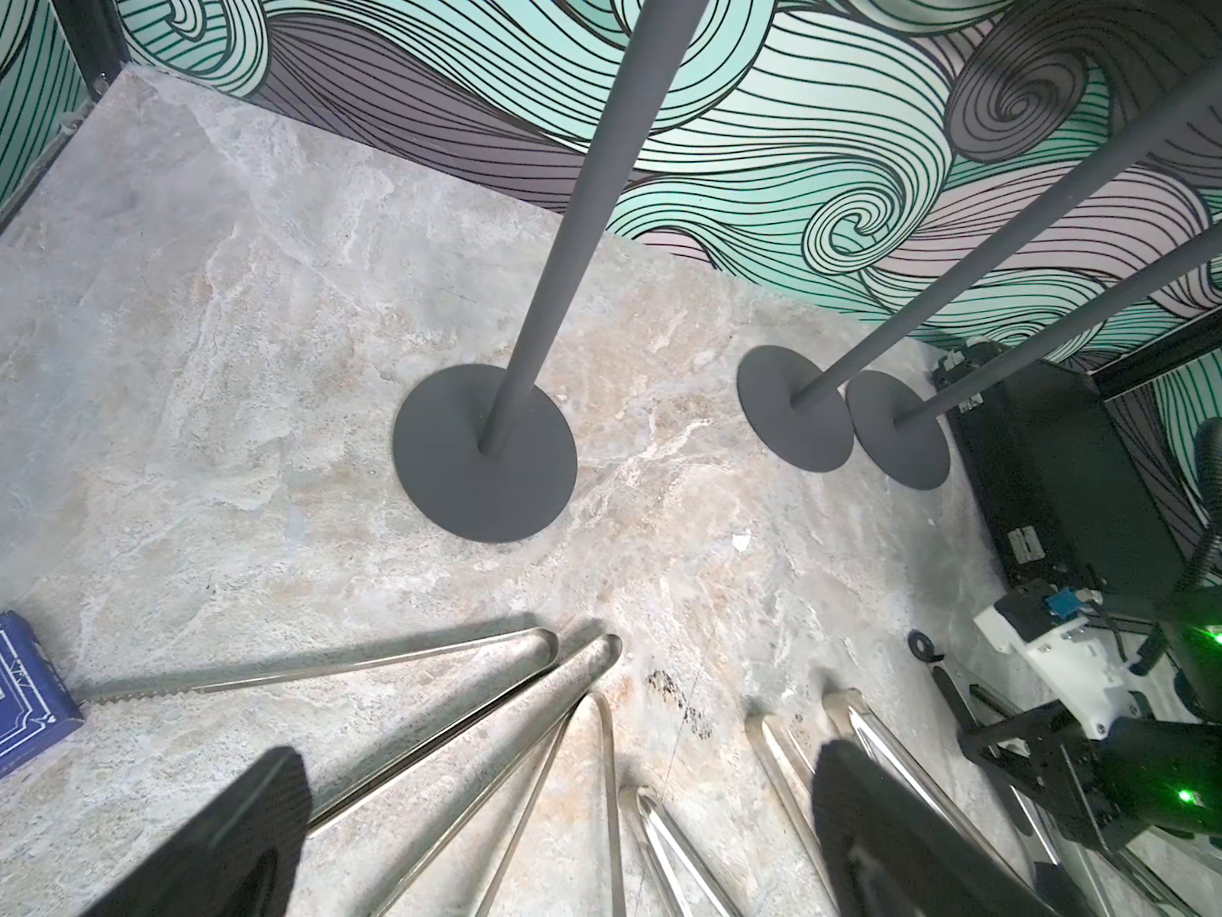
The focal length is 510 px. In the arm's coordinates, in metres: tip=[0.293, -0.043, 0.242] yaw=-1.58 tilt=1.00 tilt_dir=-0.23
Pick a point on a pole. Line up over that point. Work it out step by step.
Pole: pixel (581, 218)
Where the gripper would land: (423, 761)
Error right in the picture ≈ 0.023 m
Error up in the picture ≈ 0.196 m
Picture right, in the arm's axes = (cos(yaw), sin(yaw)) = (cos(-1.58), sin(-1.58)) = (-0.009, -1.000)
Picture up, in the arm's axes = (-sin(yaw), cos(yaw)) = (1.000, -0.009)
Move = error right × picture right + error up × picture up = 0.023 × (-0.009, -1.000) + 0.196 × (1.000, -0.009) = (0.196, -0.025) m
Target = tip + move = (0.293, -0.043) + (0.196, -0.025) = (0.489, -0.068) m
Length of the move = √(0.196² + (-0.025)²) = 0.198 m
Lined up to begin with (within 0.02 m)? 0.198 ≥ 0.02, so no
